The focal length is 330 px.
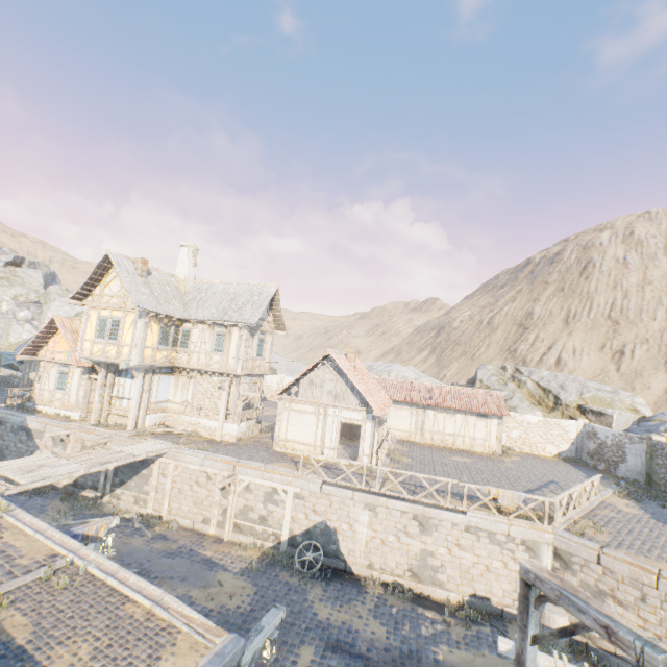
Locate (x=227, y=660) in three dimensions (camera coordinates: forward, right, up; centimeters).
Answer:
(588, -186, -576)

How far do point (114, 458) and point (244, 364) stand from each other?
26.2 feet

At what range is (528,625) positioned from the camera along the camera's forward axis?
4312mm

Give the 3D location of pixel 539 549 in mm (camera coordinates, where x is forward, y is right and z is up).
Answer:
(12469, 7696, -8085)

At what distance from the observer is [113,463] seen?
1392cm

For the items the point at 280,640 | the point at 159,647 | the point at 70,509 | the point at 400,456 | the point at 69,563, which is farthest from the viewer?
the point at 400,456

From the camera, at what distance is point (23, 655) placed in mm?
5539

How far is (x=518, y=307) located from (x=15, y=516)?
7719 cm

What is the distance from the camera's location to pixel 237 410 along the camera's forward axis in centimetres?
2022

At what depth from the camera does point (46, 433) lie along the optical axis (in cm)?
1708

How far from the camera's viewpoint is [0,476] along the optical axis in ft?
61.4

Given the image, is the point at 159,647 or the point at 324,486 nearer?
the point at 159,647

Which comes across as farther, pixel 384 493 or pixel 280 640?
pixel 384 493

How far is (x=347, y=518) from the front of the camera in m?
14.3

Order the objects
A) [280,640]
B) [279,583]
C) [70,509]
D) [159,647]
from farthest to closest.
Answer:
1. [70,509]
2. [279,583]
3. [280,640]
4. [159,647]

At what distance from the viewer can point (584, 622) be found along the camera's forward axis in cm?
372

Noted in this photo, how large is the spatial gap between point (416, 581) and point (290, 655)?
5.84 m

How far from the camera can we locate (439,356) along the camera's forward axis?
70.2 m

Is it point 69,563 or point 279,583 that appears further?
point 279,583

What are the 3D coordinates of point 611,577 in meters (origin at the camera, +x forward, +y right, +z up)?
(11.04, 9.19, -8.09)

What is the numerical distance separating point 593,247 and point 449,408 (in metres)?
71.5

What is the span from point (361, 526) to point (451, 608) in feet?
13.8

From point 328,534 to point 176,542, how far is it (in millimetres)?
6747
